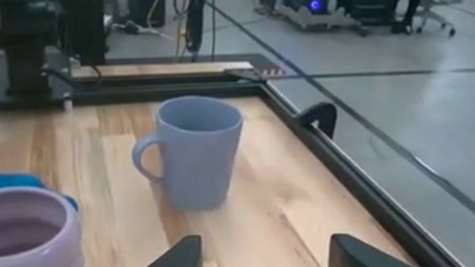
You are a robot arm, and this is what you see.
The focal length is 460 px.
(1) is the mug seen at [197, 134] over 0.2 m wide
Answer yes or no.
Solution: no
